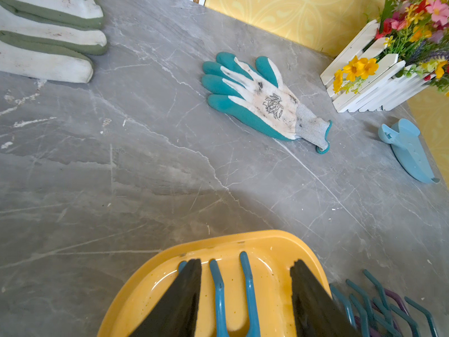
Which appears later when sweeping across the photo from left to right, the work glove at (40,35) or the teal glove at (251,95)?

The teal glove.

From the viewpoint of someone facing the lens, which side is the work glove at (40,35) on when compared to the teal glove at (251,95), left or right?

Right.

